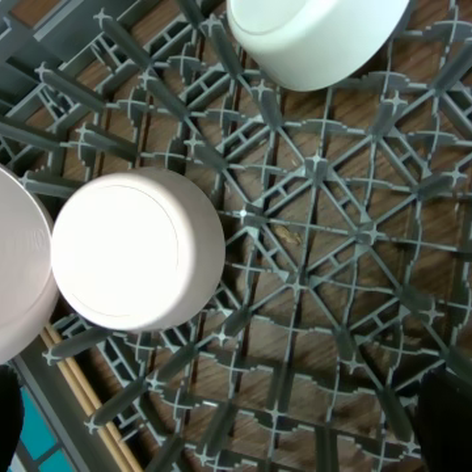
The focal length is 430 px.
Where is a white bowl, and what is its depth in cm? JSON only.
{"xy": [138, 236], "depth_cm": 26.1}
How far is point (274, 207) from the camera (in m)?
0.32
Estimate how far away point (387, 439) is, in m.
0.30
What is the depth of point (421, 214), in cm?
30.8
